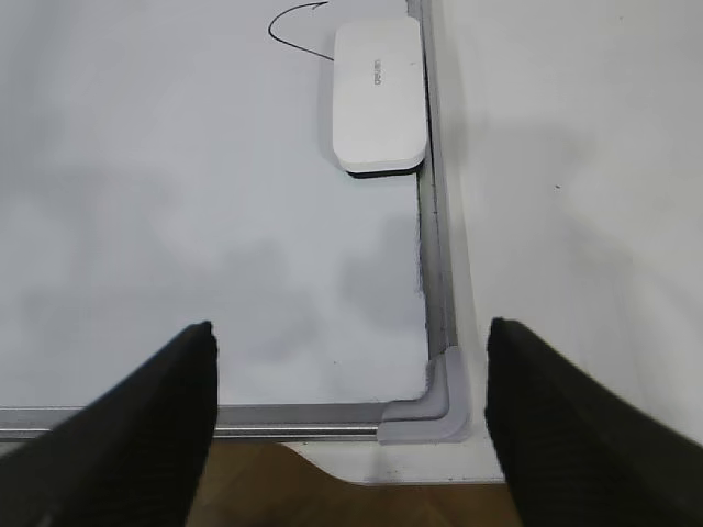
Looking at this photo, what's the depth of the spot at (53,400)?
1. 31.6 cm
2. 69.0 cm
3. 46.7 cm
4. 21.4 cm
1

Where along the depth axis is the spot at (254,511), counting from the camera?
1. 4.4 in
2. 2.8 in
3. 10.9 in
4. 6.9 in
3

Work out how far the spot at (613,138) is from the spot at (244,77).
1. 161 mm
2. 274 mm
2

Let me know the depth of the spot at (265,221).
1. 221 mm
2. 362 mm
2

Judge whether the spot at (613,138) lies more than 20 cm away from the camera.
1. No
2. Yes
2

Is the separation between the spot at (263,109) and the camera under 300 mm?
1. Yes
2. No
2

